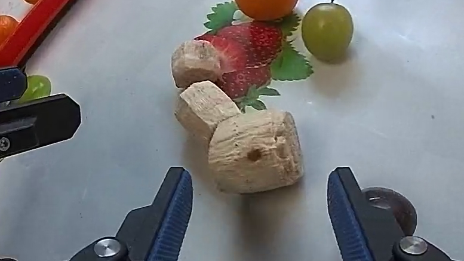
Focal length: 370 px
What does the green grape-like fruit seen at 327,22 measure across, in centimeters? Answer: Somewhere near 2.7 cm.
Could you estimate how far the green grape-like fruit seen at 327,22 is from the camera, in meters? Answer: Around 0.170 m.
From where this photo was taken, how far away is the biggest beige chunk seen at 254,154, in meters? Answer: Somewhere near 0.126 m.
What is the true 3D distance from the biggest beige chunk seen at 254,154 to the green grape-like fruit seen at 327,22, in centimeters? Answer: I get 7.7 cm.
